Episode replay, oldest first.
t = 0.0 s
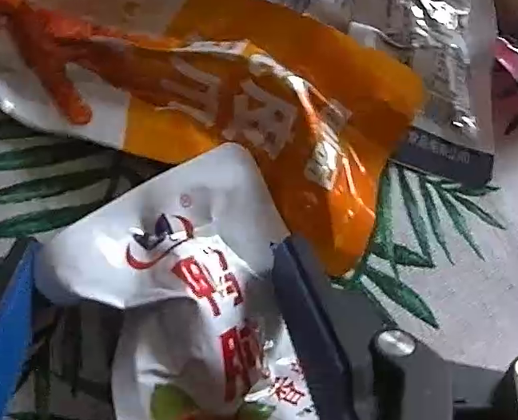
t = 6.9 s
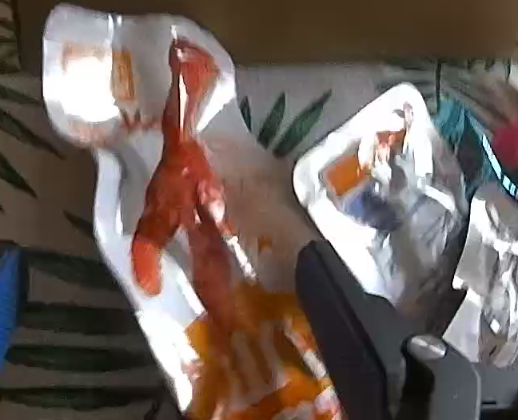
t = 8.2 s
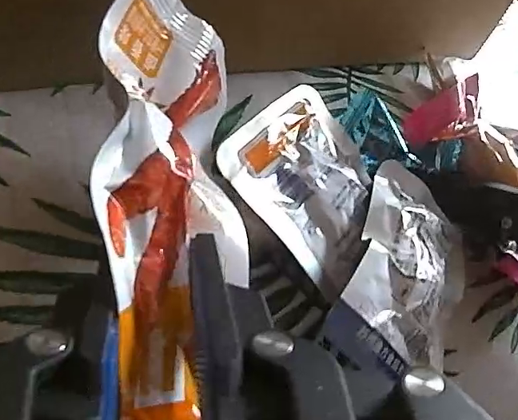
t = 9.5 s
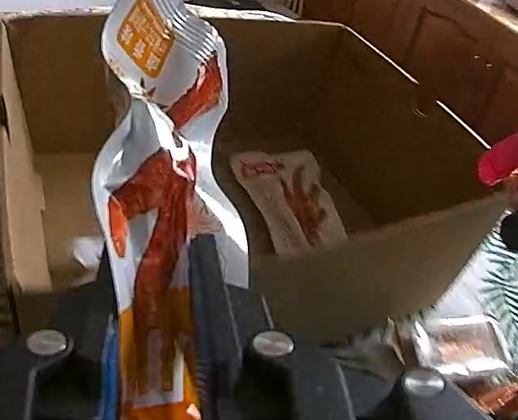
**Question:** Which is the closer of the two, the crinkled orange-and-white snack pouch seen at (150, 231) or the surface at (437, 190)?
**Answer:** the crinkled orange-and-white snack pouch seen at (150, 231)

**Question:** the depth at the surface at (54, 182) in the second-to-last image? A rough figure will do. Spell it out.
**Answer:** sixteen centimetres

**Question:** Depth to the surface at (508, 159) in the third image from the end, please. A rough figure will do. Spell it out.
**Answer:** seventeen centimetres

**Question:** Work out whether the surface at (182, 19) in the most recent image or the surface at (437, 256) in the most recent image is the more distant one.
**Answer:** the surface at (437, 256) in the most recent image

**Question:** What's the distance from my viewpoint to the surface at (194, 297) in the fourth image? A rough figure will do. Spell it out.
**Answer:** ten centimetres

